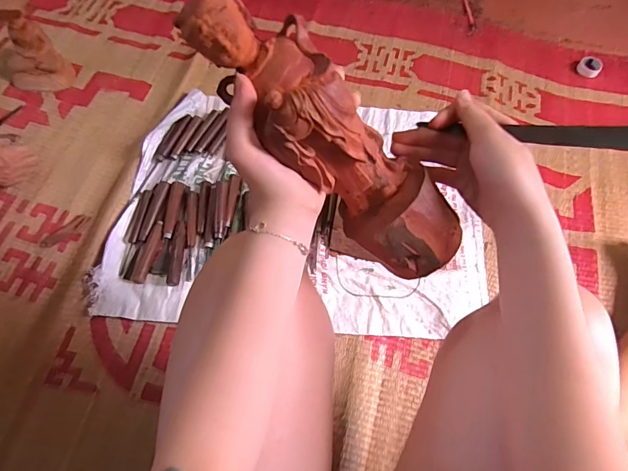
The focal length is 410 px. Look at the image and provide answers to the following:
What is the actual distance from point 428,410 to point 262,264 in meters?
0.219

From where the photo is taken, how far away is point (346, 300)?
0.707m

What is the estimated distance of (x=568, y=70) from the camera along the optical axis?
0.923m

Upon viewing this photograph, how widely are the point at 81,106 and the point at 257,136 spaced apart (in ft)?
2.490

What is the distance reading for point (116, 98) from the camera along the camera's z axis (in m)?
0.882

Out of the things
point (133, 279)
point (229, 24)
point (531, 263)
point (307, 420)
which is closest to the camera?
point (229, 24)

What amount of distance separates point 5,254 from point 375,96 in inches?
30.57

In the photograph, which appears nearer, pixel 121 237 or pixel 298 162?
pixel 298 162

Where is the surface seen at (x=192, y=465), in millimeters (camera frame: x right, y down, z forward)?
(-84, 158, 287)

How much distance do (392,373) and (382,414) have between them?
0.064m

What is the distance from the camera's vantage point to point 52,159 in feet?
2.642

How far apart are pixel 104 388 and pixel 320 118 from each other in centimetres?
58.9

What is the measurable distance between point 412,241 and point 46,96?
35.79 inches

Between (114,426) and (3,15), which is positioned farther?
(3,15)

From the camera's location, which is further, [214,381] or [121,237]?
[121,237]

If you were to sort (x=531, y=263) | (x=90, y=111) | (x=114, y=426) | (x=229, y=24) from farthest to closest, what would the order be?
(x=90, y=111), (x=114, y=426), (x=531, y=263), (x=229, y=24)

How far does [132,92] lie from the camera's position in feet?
2.919

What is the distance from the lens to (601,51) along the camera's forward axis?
952mm

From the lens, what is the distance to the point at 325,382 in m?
0.393

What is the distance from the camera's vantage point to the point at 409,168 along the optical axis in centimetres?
33.6

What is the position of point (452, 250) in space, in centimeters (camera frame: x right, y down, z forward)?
(11.4, 1.2, 33.9)

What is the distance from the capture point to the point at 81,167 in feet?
2.629

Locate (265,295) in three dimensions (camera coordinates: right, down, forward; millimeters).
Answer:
(-37, 46, 319)
